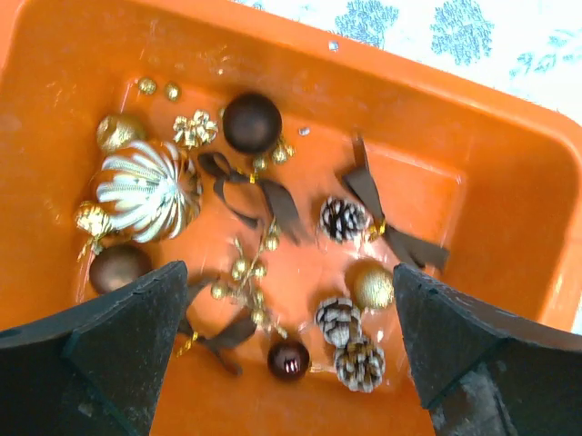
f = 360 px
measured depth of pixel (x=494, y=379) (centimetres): 7
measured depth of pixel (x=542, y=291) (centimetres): 23
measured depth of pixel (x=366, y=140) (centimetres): 31
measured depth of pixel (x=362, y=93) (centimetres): 23
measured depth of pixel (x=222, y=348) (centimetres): 31
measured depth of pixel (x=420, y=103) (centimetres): 22
